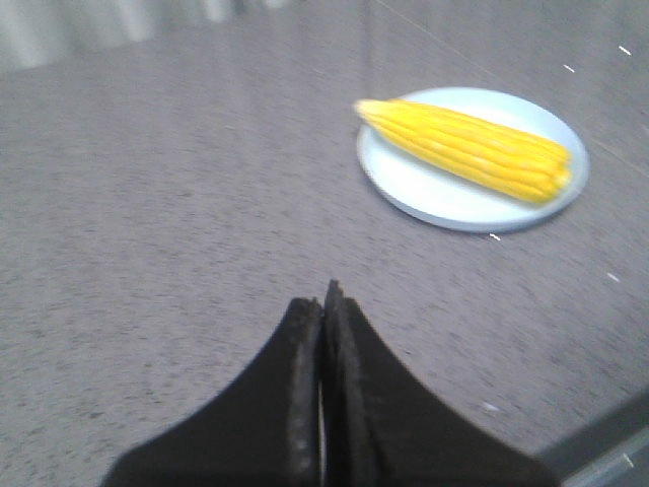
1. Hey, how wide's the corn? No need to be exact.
46 millimeters.
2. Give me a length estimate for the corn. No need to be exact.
186 millimeters.
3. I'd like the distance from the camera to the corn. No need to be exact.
373 millimeters.
